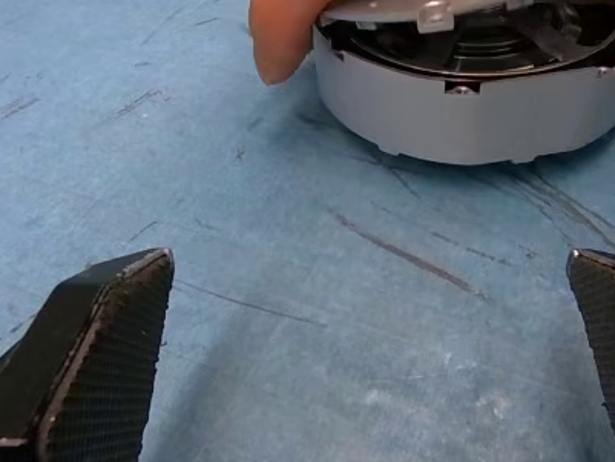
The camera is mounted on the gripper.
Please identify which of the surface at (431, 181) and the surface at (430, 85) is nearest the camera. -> The surface at (430, 85).
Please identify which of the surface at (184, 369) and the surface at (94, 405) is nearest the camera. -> The surface at (94, 405).
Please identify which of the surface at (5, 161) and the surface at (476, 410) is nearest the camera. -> The surface at (476, 410).
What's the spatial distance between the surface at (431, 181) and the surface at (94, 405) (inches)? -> 4.6 inches.
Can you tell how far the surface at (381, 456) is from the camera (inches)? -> 4.4 inches.
